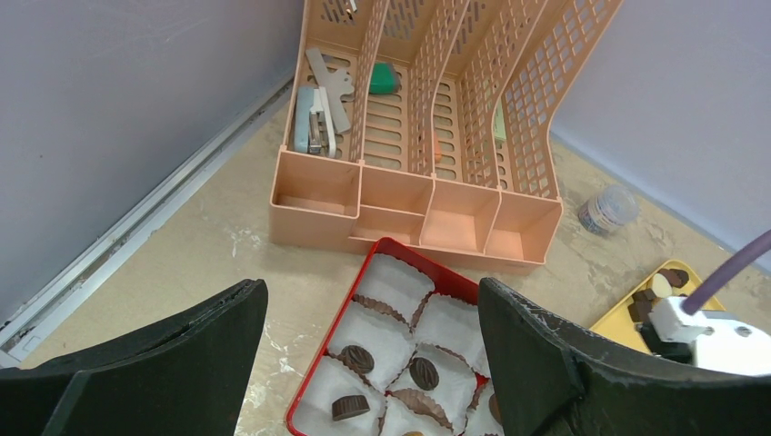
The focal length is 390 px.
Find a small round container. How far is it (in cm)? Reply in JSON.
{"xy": [607, 209], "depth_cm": 54.1}
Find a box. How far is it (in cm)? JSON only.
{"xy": [338, 317], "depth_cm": 36.9}
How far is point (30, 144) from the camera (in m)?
0.30
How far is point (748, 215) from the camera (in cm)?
61.5
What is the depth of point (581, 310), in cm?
50.5
